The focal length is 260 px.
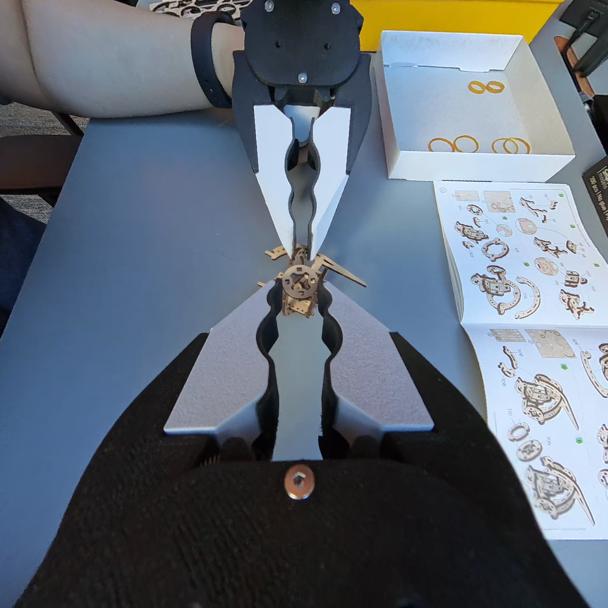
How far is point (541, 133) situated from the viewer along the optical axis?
27.6cm

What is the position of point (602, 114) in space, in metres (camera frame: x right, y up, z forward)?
(0.361, 0.229, 0.308)

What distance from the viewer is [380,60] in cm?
29.1

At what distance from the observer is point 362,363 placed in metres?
0.082

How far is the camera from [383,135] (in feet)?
0.926

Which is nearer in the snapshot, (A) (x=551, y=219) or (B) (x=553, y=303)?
(B) (x=553, y=303)

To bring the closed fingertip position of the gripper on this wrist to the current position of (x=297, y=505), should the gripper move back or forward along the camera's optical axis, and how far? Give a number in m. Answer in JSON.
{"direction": "back", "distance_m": 0.106}

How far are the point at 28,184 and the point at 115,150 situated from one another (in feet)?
0.647

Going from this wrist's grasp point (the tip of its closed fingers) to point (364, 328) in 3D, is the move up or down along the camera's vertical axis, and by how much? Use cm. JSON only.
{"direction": "down", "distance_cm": 2.2}

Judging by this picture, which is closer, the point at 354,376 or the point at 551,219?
the point at 354,376

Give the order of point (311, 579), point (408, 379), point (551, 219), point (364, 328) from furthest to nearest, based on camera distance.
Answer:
point (551, 219), point (364, 328), point (408, 379), point (311, 579)

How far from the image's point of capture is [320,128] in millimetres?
170

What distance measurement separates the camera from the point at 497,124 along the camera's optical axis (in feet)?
0.975

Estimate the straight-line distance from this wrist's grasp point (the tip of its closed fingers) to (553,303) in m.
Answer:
0.225

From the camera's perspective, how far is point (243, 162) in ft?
0.887

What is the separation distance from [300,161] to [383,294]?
0.484ft

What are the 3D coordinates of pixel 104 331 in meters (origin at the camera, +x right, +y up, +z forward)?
(-0.165, -0.022, 0.210)

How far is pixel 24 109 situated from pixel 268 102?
1920 mm

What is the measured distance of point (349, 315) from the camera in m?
0.104

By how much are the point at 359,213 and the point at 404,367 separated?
0.208 metres

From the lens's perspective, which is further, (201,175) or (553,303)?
(201,175)

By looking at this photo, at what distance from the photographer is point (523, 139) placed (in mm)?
290

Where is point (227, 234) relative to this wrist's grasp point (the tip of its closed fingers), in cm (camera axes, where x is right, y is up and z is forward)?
(-7.1, 5.3, 8.9)

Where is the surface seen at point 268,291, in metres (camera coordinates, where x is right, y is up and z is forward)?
(-0.017, 0.006, 0.120)

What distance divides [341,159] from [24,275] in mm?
291

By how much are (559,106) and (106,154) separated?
527mm

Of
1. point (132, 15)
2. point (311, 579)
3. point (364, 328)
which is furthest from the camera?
point (132, 15)
